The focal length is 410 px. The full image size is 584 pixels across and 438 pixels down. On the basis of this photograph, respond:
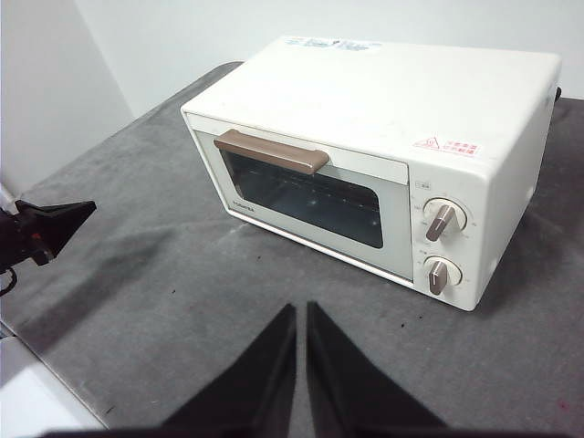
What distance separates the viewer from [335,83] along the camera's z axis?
1.488ft

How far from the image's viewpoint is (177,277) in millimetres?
568

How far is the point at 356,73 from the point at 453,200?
20.3 cm

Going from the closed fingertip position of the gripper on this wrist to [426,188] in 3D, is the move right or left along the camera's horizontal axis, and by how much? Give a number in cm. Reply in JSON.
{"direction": "right", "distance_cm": 10.5}

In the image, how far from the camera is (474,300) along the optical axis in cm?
40.5

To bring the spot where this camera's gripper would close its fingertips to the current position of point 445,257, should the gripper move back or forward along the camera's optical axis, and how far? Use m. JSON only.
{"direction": "forward", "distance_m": 0.260}

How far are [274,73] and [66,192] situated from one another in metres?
0.51

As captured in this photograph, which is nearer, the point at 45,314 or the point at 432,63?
the point at 432,63

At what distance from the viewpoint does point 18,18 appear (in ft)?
3.88

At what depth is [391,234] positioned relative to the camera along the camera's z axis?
1.366ft

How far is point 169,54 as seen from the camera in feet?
3.93

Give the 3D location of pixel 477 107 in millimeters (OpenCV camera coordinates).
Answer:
(157, -98, 365)

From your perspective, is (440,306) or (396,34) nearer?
(440,306)

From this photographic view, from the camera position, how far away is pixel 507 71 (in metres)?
0.40

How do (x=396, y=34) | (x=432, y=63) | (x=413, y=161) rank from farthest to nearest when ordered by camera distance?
(x=396, y=34), (x=432, y=63), (x=413, y=161)

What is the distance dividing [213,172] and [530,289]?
0.41 meters

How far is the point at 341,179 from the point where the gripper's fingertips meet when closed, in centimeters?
29.0

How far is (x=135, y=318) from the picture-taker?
0.53 meters

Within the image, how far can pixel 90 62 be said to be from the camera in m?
1.38

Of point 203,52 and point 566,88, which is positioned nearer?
point 566,88

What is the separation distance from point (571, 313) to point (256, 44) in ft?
2.78

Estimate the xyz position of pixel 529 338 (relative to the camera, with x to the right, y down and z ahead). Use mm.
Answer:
(230, 121, 413)

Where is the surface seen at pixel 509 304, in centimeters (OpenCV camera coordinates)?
(22.5, 9.3, 44.3)

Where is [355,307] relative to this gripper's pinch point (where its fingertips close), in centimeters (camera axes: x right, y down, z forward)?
(6.4, 7.5, 35.6)

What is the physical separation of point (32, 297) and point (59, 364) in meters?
0.15

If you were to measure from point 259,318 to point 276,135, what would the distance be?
0.22 meters

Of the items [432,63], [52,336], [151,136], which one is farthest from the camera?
[151,136]
